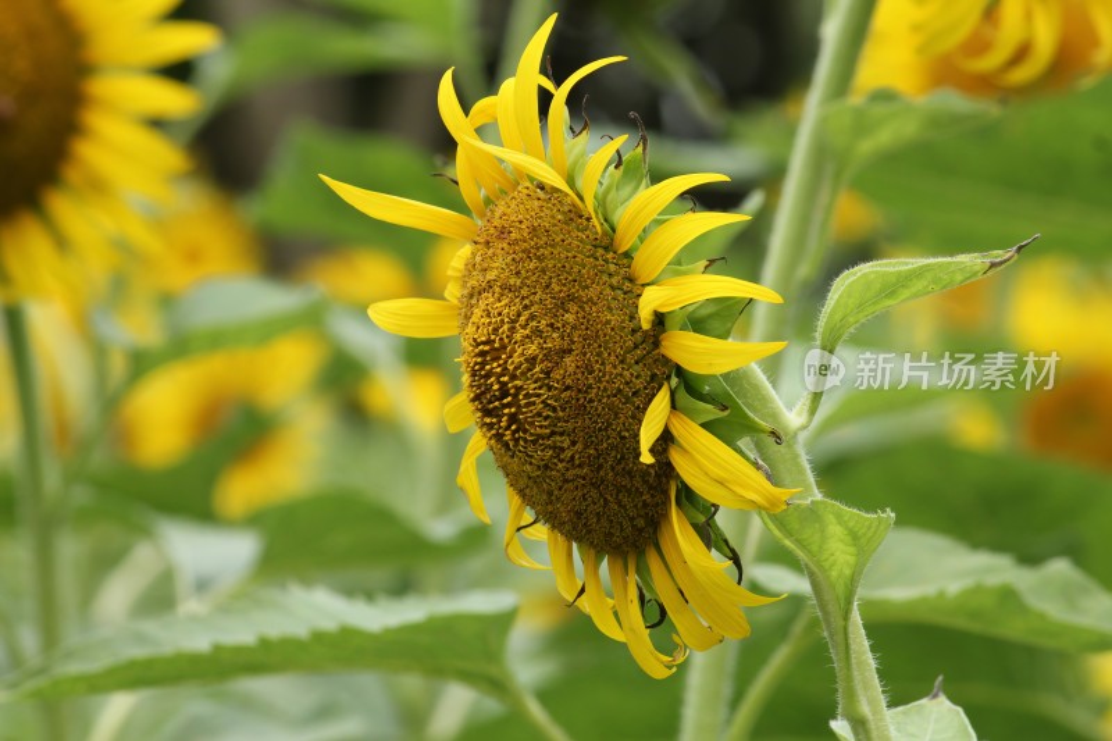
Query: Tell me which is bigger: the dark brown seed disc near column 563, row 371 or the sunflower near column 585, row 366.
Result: the sunflower
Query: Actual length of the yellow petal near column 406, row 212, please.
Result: around 6.2 cm
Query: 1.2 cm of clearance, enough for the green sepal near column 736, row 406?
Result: no
